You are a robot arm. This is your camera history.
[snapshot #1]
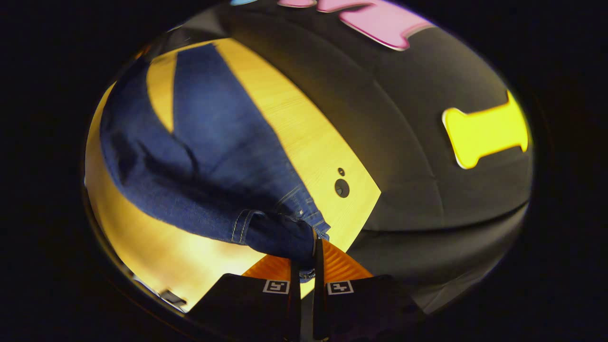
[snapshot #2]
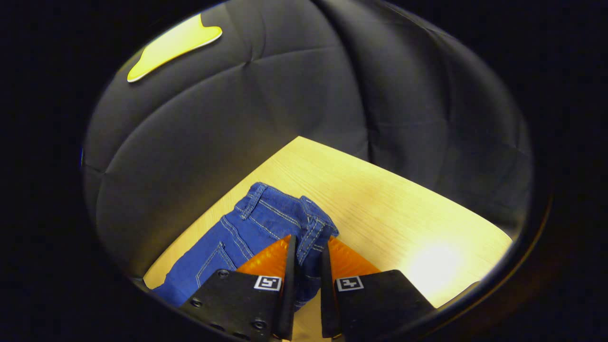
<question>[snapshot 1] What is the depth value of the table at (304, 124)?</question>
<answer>I'd estimate 400 mm.</answer>
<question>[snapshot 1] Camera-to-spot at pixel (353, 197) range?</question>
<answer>The camera is 432 mm from the spot at pixel (353, 197).</answer>
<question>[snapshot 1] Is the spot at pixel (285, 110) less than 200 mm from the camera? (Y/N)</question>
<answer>N</answer>
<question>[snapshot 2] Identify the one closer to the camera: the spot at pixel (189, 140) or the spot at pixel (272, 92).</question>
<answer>Closer: the spot at pixel (189, 140)</answer>
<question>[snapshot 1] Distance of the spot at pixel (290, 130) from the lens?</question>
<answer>Approximately 370 mm.</answer>
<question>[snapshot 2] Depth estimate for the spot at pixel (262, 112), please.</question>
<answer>286 mm.</answer>
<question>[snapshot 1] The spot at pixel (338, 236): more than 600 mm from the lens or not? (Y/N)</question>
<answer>N</answer>
